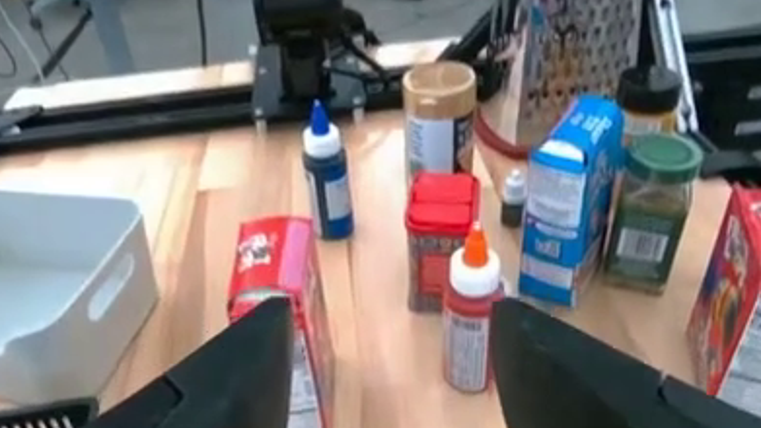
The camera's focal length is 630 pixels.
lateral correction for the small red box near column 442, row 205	right
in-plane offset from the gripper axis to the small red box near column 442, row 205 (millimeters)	right: 59, down: 78
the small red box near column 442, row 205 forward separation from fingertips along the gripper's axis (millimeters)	304
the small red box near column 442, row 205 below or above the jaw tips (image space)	above
